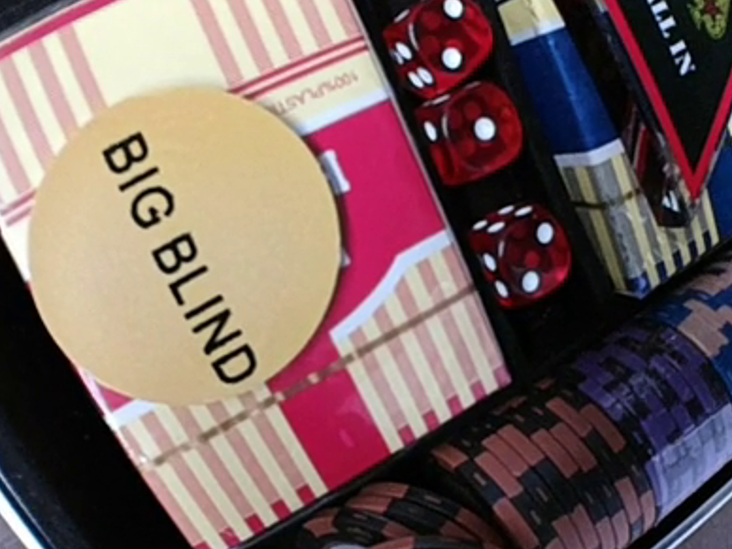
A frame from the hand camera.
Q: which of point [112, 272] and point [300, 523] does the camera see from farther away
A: Point [300, 523].
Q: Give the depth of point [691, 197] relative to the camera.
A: 4.2 in.
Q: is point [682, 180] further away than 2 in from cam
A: Yep.
